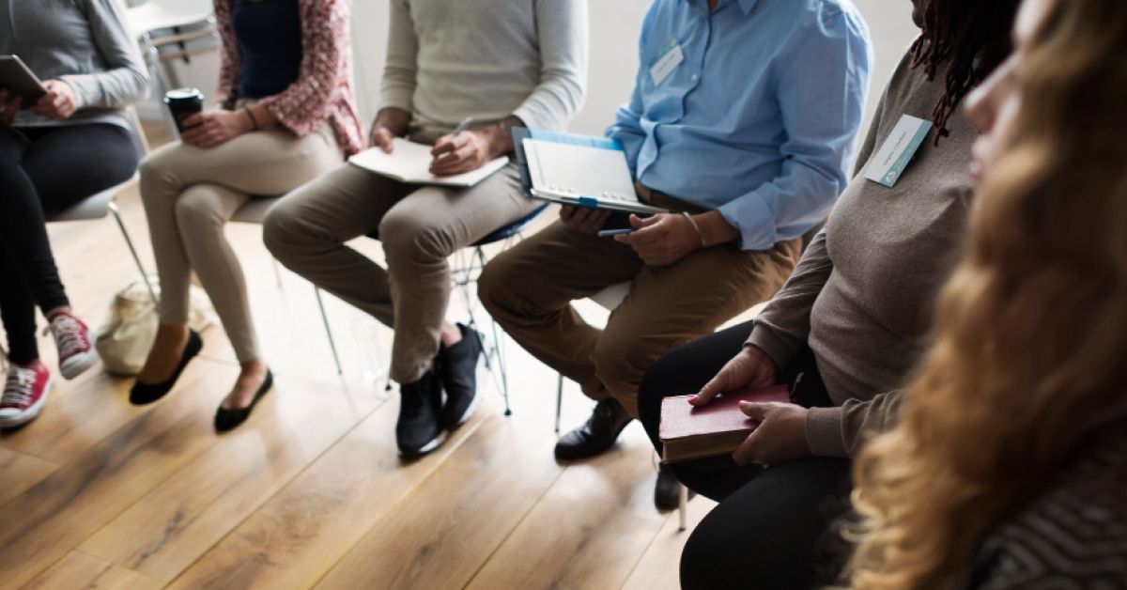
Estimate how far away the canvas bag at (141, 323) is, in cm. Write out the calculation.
Edge pixels: (99, 356), (201, 288)
Physical span ≈ 34.9 cm
Span in pixels = √((201 − 99)² + (356 − 288)²) = 123 px
Focal length ≈ 790 px
Distance = focal length × physical span ÷ span in pixels = 790 × 34.9 ÷ 123 = 224.2 cm
